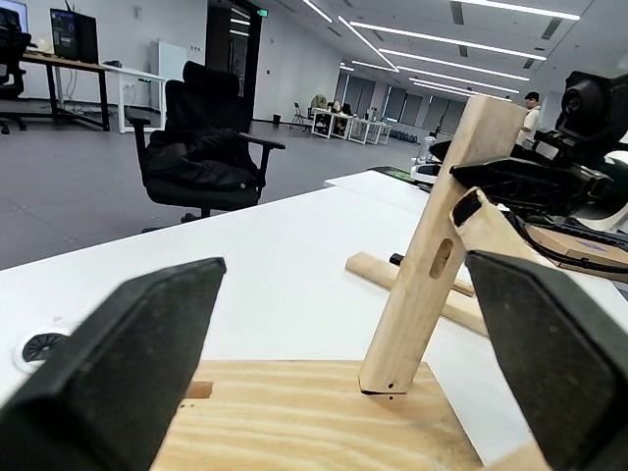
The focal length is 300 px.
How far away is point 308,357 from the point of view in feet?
0.991

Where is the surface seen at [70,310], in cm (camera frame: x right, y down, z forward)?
(-24.9, 5.8, 28.9)

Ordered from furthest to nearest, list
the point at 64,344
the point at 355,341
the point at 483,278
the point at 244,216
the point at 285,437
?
the point at 244,216 > the point at 355,341 > the point at 285,437 > the point at 483,278 > the point at 64,344

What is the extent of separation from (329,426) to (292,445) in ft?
0.101

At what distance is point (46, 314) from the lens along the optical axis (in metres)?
0.278

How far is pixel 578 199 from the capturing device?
0.219 metres

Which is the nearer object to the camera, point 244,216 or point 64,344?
point 64,344

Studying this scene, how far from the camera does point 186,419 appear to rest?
0.690ft

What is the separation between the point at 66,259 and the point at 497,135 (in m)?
0.463

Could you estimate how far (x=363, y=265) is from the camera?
481 millimetres

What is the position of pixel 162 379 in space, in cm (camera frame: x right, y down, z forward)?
(-3.6, 2.8, 6.5)

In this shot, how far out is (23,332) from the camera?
0.254 meters

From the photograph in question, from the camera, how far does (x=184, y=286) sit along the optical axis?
74mm

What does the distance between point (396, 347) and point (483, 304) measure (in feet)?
0.561

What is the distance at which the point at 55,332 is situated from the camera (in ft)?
0.860

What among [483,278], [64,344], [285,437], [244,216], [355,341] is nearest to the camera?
[64,344]

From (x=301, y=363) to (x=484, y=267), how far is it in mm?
220

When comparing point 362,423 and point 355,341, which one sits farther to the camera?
point 355,341

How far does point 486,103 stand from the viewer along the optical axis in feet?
0.631

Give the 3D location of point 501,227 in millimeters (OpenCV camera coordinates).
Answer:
(99, -14, 168)

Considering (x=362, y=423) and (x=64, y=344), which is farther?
(x=362, y=423)

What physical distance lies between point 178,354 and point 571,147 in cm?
28.0

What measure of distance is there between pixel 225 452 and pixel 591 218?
33.2cm
